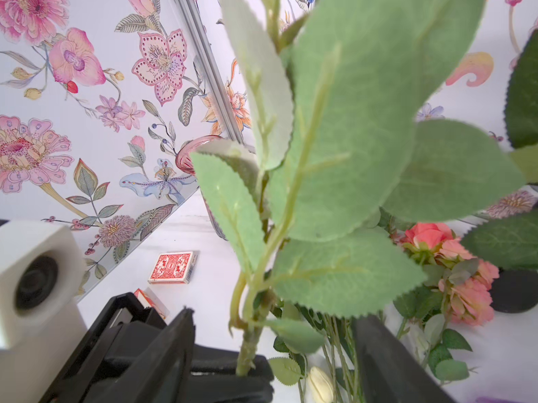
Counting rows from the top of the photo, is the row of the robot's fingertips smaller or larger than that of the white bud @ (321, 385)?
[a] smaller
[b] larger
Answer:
a
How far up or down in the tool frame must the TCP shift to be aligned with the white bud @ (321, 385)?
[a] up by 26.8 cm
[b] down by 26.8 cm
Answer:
b
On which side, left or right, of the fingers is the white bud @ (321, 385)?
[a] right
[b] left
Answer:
a
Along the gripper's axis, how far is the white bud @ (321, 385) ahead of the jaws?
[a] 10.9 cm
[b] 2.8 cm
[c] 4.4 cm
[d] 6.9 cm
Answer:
a
